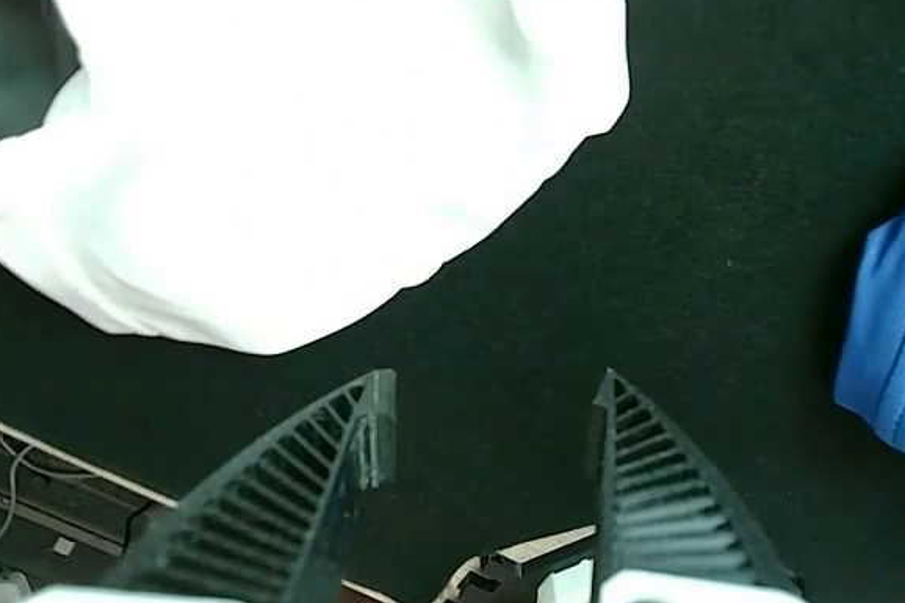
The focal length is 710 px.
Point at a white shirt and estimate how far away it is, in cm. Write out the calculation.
Position in the image: (312, 121)
Opposite edges: (24, 135), (592, 135)
Size in the image = 592 − 24 = 568 px
Actual size ≈ 15.7 cm
Depth = focal length × actual size ÷ size in the image = 710 × 15.7 ÷ 568 = 19.6 cm
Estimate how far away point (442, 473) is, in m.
0.279
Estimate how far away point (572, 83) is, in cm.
19.5
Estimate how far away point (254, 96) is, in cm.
19.7
